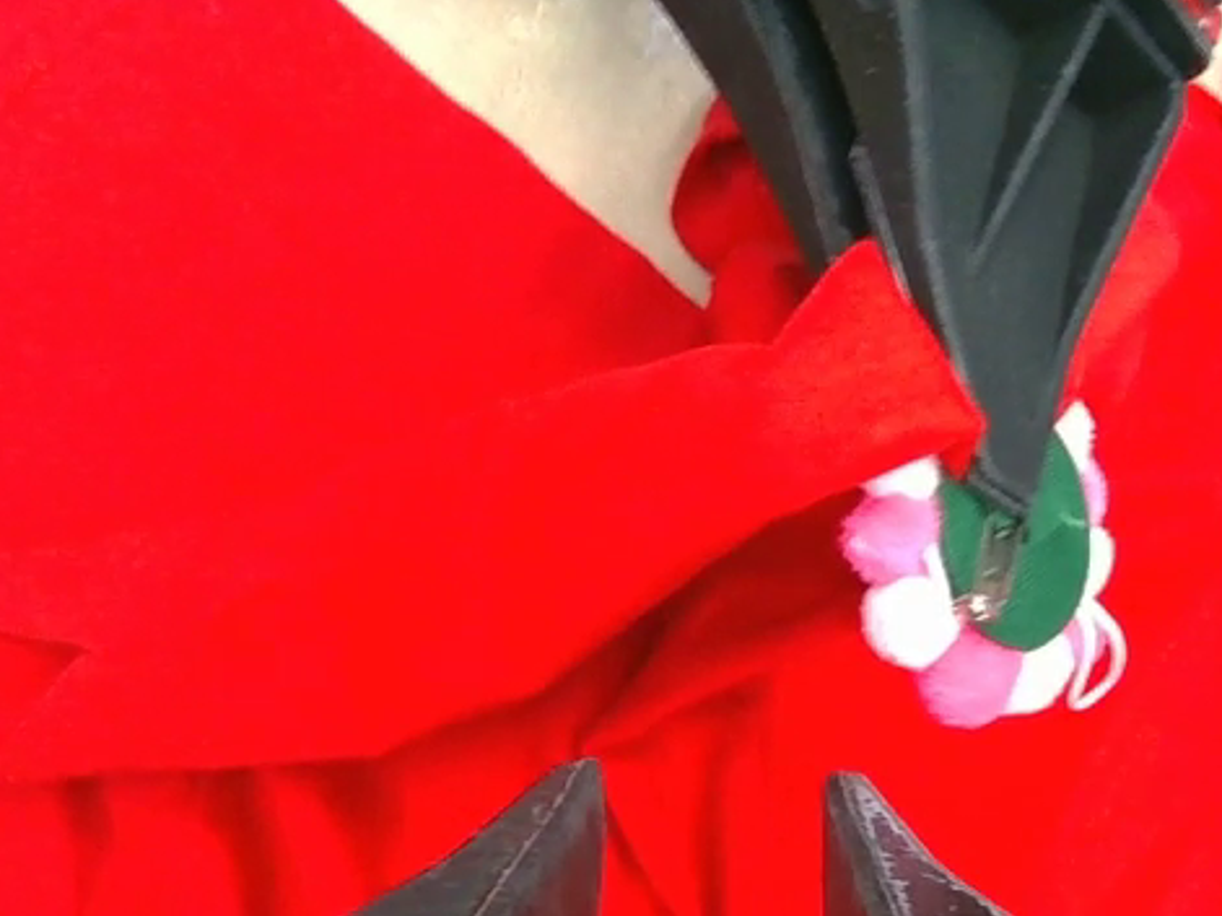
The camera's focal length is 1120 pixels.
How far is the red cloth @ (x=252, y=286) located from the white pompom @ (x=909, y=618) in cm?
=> 17.0 cm
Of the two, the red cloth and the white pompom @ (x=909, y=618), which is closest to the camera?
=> The white pompom
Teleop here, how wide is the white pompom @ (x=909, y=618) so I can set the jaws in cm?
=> 1.4 cm
